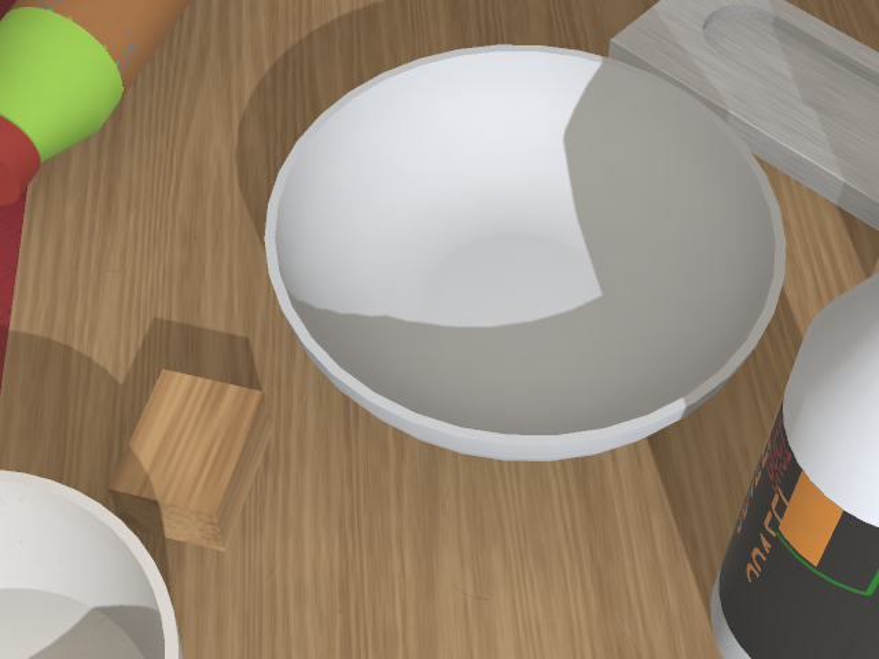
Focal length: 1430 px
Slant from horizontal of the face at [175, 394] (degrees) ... 0 deg
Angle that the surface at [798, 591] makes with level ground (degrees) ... 90 deg
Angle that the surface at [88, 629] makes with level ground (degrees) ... 0 deg
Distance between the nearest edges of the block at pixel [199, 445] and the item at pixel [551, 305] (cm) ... 1.7 centimeters
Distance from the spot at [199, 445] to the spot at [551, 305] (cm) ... 12.0 centimeters
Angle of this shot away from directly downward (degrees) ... 36 deg
